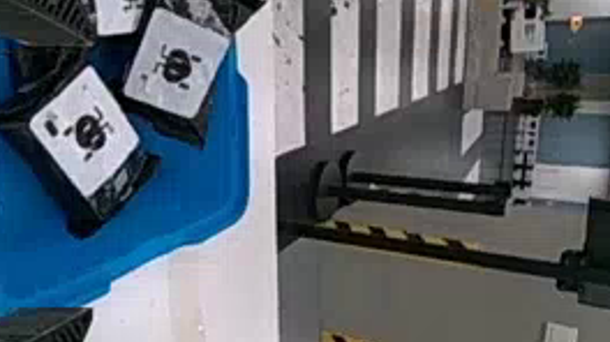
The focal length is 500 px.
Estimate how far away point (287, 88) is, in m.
2.218
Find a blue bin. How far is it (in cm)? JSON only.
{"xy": [35, 269], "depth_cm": 29.3}
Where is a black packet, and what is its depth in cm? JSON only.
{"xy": [61, 123], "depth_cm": 29.5}
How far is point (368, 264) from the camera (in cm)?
258.9
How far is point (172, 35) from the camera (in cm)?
34.8
